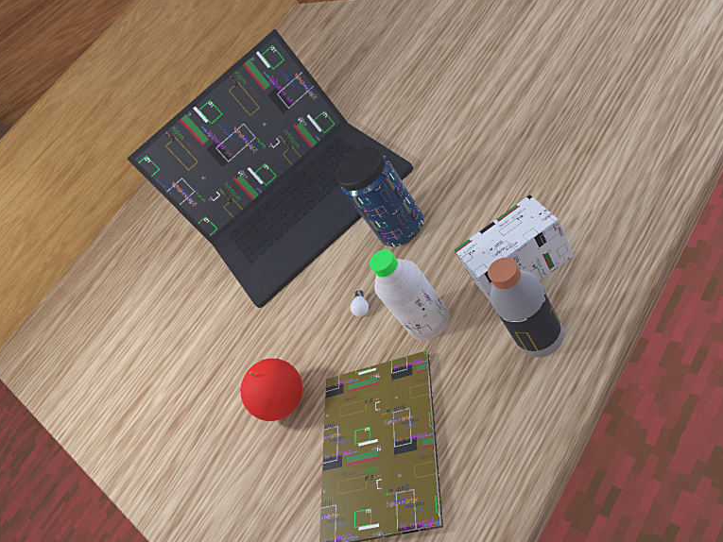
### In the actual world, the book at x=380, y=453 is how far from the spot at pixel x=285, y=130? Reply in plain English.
Somewhere around 62.8 cm.

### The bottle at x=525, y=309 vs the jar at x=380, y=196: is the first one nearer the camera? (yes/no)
yes

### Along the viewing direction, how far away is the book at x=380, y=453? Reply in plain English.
Approximately 72.5 cm.

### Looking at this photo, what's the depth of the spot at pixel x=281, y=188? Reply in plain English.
About 113.6 cm.

